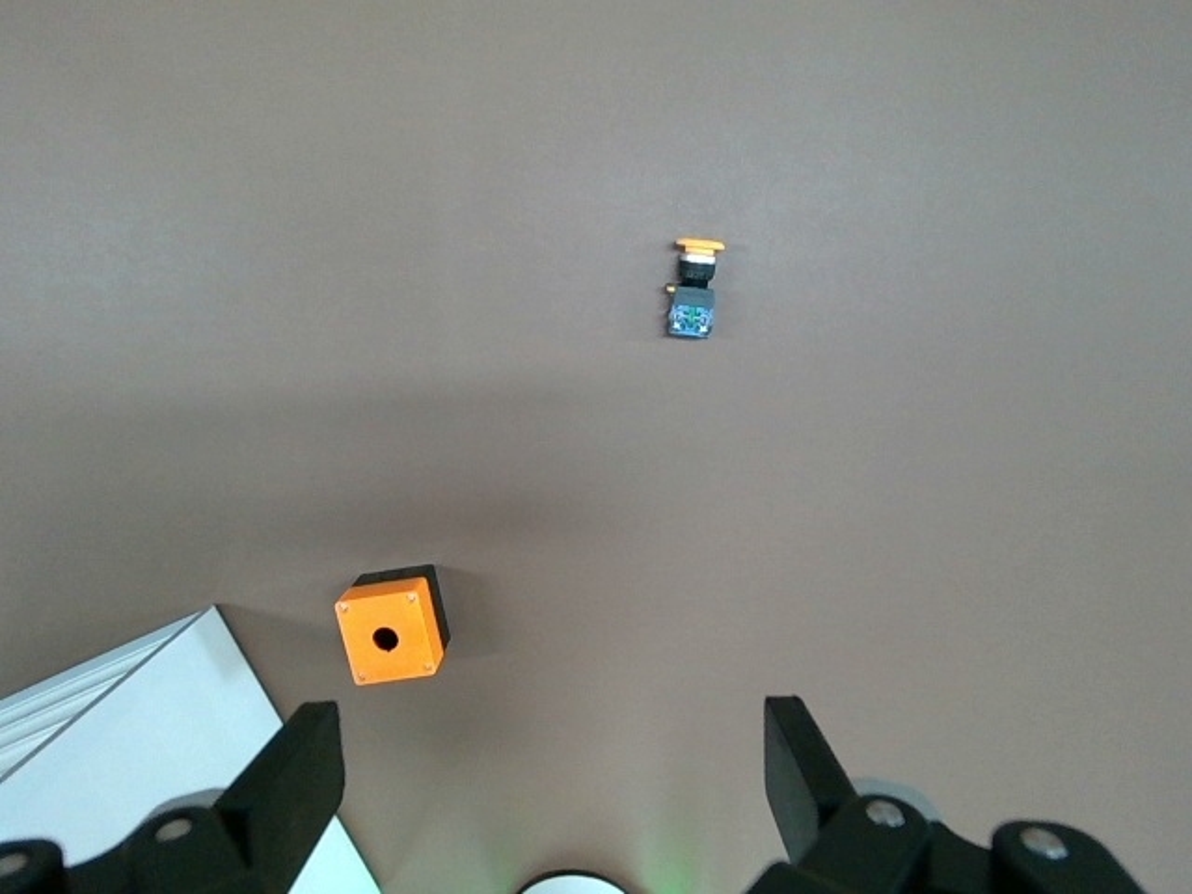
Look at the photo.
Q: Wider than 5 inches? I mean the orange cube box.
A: no
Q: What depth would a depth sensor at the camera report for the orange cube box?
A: Roughly 23.5 inches.
